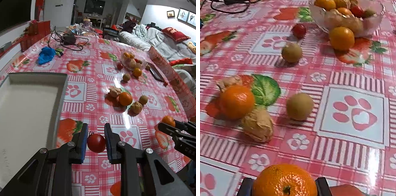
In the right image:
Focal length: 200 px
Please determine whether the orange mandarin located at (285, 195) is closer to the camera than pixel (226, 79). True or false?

True

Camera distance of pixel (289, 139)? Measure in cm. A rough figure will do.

18

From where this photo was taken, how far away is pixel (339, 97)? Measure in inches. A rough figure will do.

8

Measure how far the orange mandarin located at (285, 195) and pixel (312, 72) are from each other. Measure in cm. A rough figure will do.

18

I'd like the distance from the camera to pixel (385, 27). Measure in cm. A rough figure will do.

33

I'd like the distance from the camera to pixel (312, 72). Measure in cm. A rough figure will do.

24

